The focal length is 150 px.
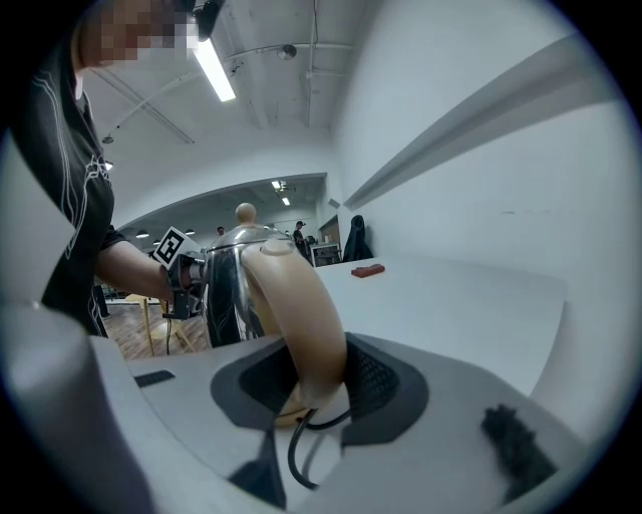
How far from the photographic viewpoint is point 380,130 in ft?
3.499

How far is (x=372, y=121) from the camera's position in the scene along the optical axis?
3.761ft

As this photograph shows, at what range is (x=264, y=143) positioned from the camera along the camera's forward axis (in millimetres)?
2542

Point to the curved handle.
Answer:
(301,310)

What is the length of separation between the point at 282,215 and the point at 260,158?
2323 millimetres

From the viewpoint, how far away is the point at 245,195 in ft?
14.844

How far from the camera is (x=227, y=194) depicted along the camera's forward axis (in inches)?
173.08

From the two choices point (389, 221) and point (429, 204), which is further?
point (389, 221)

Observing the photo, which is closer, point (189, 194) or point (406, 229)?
point (406, 229)

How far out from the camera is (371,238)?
83.94 inches

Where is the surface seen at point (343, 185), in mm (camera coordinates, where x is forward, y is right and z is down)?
(2562, 400, -1265)

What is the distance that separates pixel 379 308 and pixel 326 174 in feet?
9.912

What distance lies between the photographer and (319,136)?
2659mm

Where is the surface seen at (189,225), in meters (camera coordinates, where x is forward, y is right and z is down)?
(4.272, -4.631, -1.062)

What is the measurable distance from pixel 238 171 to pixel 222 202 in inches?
98.89

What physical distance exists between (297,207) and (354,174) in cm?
322.0

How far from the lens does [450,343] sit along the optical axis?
18.4 centimetres

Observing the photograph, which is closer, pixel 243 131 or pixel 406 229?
pixel 406 229
